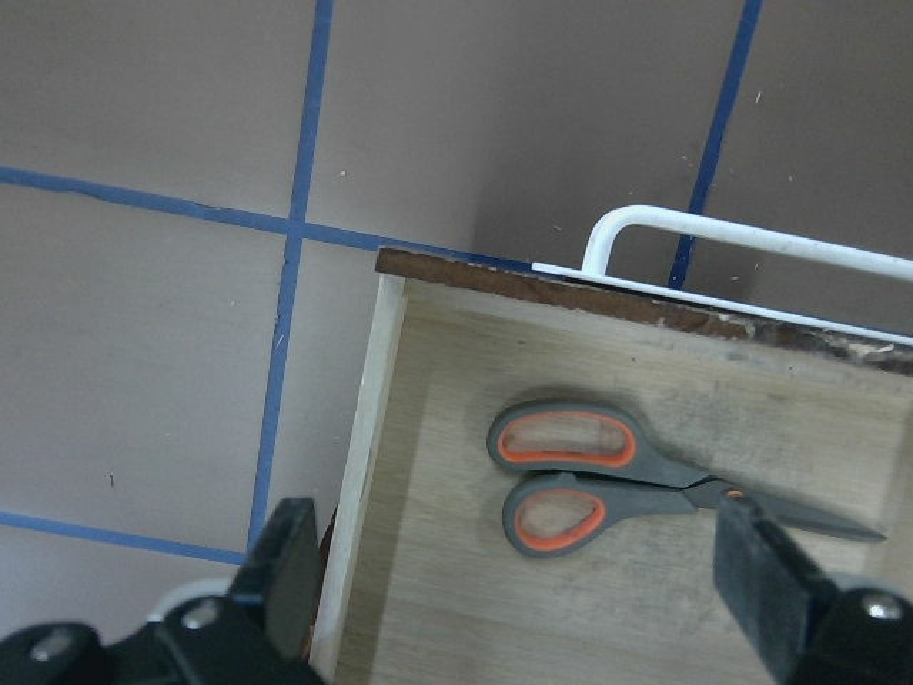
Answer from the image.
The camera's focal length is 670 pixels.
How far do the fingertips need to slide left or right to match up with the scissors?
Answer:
56 millimetres to the right
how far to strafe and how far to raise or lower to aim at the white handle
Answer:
54 millimetres to the right and 65 millimetres up
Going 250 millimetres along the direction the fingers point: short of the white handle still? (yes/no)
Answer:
no
